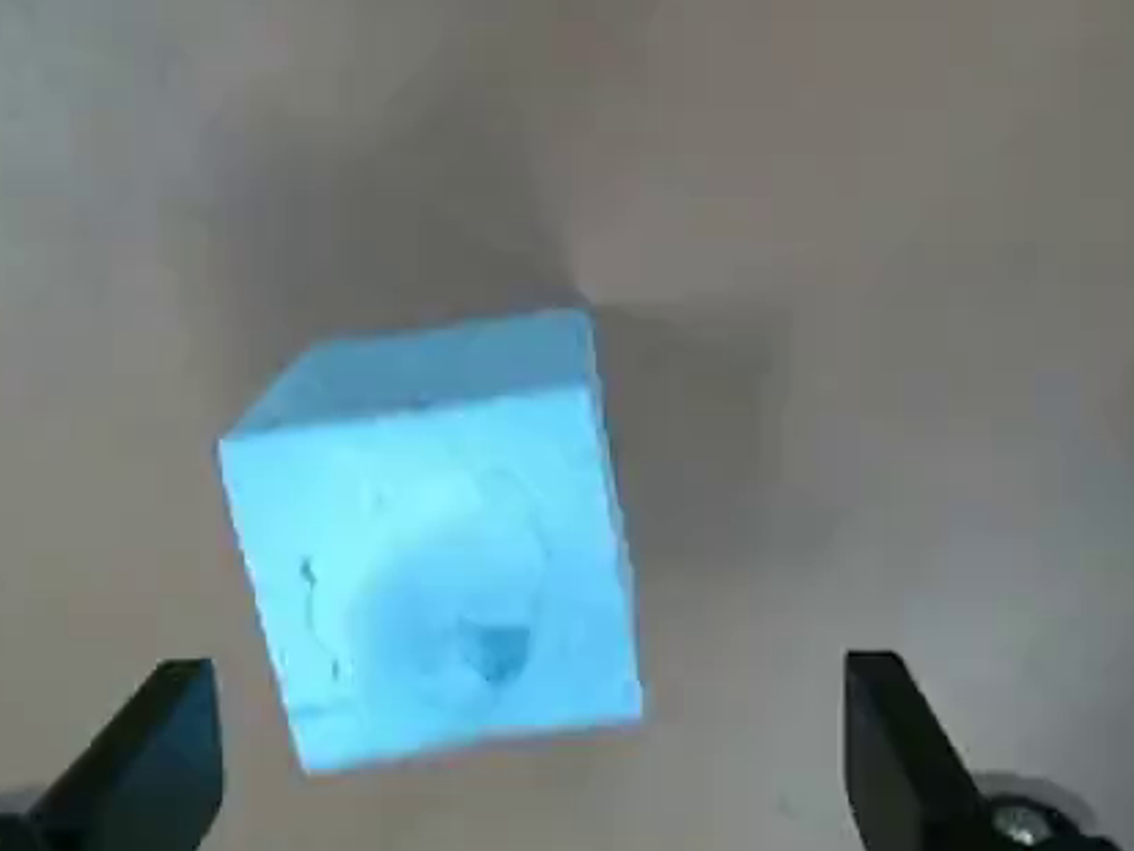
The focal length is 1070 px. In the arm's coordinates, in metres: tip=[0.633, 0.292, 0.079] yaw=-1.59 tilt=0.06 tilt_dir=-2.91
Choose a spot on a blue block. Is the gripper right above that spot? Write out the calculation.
Blue block: pixel (415, 479)
Going straight down, the gripper lands at: (545, 613)
Offset right in the picture: about -0.020 m
Offset up in the picture: about 0.024 m
Picture right, in the arm's axes = (cos(yaw), sin(yaw)) = (cos(-1.59), sin(-1.59)) = (-0.019, -1.000)
Picture up, in the arm's axes = (-sin(yaw), cos(yaw)) = (1.000, -0.019)
Move = offset right * picture right + offset up * picture up = -0.020 * (-0.019, -1.000) + 0.024 * (1.000, -0.019) = (0.024, 0.020) m
Target = tip + move = (0.633, 0.292) + (0.024, 0.020) = (0.657, 0.312) m
Distance to move = sqrt(0.024^2 + 0.020^2) = 0.031 m
Lined up (within 0.02 m)? 0.031 >= 0.02, so no
